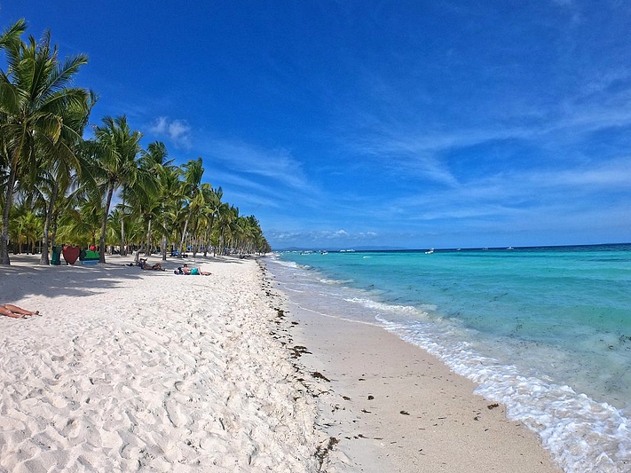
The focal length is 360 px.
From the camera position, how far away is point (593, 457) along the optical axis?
152 inches

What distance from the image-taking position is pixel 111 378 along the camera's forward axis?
14.8ft

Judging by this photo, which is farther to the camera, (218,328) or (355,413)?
(218,328)

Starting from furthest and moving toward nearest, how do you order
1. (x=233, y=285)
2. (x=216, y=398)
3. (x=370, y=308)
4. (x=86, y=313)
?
(x=233, y=285)
(x=370, y=308)
(x=86, y=313)
(x=216, y=398)

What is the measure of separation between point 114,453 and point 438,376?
17.0ft

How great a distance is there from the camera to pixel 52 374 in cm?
428

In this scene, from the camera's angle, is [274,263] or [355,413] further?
[274,263]

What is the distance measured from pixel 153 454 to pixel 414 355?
18.9 feet

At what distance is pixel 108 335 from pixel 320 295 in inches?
511

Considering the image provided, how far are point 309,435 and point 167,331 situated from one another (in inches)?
155

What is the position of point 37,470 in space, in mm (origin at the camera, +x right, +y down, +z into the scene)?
(-2120, 1792, 2790)

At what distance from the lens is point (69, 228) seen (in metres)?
36.8

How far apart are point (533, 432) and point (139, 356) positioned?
5.50 m

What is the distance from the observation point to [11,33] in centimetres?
1258

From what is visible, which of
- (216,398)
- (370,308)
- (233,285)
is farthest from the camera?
(233,285)

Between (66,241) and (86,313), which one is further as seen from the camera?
(66,241)

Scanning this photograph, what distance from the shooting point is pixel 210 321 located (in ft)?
28.5

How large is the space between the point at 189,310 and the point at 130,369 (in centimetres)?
451

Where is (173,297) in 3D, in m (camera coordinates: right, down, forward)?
(-4.19, 1.82, 10.69)

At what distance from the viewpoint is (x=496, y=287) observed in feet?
65.4

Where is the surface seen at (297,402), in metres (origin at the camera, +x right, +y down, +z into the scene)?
(-0.25, 2.38, 5.12)

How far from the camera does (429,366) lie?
6.95 metres

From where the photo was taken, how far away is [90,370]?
15.1 feet
